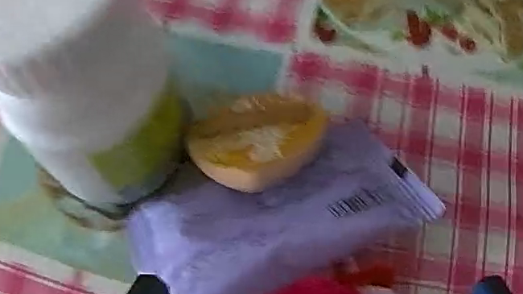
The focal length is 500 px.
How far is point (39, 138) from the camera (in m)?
0.128
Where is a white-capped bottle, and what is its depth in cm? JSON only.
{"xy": [69, 60], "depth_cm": 10.6}
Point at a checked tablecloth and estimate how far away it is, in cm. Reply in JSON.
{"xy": [447, 125], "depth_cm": 21.8}
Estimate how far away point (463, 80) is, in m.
0.226
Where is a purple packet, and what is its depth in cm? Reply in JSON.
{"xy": [270, 217], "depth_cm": 16.2}
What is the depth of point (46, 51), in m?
0.100
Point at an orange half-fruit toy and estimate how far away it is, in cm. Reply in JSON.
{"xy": [258, 141], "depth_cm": 17.4}
